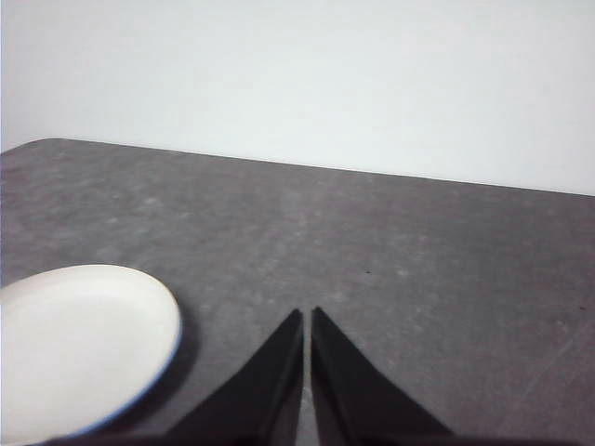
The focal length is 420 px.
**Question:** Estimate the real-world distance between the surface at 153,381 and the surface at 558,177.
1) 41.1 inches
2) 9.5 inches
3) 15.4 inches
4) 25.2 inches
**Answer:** 4

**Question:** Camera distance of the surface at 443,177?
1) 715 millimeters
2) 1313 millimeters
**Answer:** 1

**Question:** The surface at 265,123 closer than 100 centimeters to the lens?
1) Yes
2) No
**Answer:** 1

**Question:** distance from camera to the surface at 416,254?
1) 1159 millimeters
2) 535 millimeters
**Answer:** 2

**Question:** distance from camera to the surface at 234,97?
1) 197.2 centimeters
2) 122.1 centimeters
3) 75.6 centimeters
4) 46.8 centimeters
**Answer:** 3

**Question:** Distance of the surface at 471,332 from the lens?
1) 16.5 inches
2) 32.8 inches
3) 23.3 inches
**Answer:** 1

